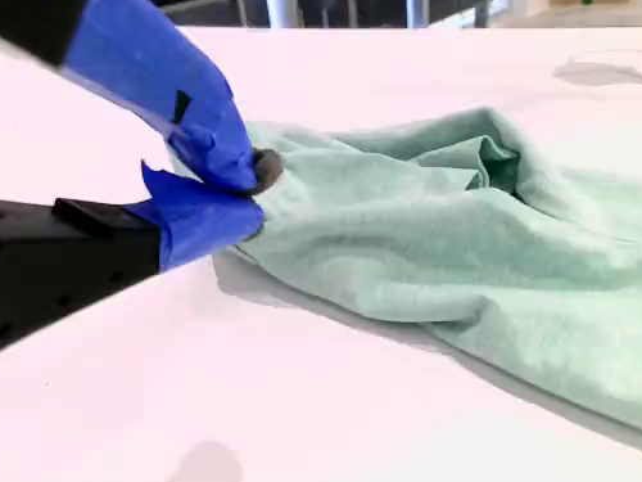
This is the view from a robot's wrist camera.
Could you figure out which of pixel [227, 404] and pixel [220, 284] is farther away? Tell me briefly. Pixel [220, 284], I'd say.
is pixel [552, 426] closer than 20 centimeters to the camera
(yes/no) yes
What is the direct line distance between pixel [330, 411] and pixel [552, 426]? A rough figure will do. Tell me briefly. 6 centimeters or so.
